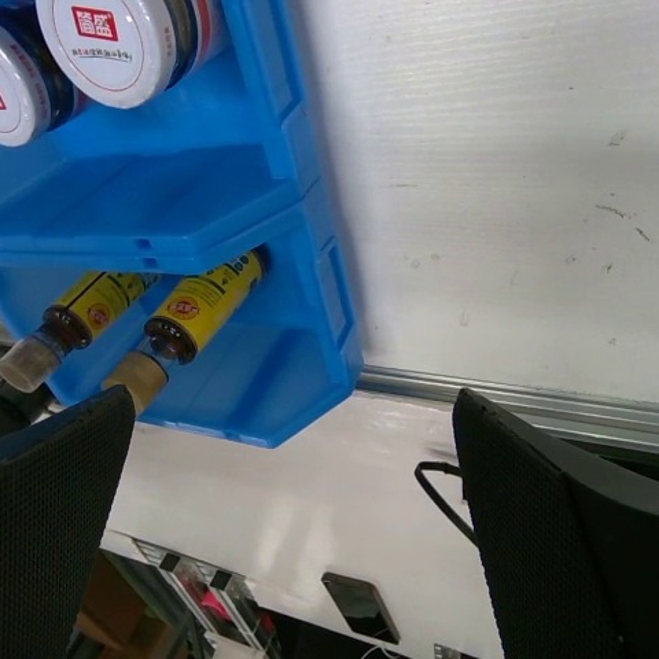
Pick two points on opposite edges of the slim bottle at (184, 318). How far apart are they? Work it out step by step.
Real span ≈ 3.7 cm
Opposite edges: (165, 302), (211, 341)
Span in pixels = √((211 - 165)² + (341 - 302)²) = 60 px
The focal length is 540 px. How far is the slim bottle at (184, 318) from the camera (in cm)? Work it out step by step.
Distance from the camera = focal length × real span / span in pixels = 540 × 3.7 / 60 = 33.3 cm
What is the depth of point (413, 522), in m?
0.566
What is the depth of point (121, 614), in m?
3.440
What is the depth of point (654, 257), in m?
0.293
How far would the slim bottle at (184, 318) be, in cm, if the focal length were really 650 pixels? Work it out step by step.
Distance from the camera = focal length × real span / span in pixels = 650 × 3.7 / 60 = 40.1 cm
